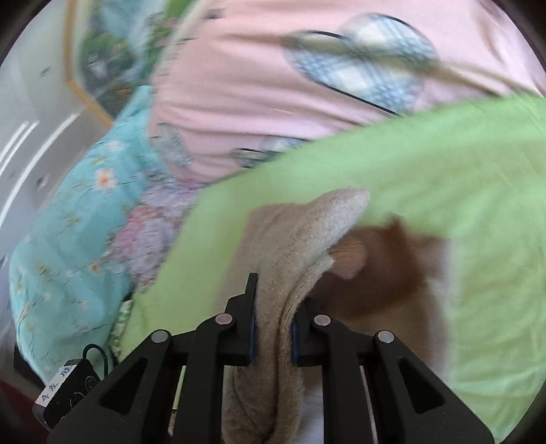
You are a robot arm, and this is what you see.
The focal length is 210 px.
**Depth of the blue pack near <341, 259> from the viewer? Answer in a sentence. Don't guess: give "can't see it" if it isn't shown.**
can't see it

**Point to the garment. Don't guess: give "can't see it" if it isn't shown.**
<300, 239>

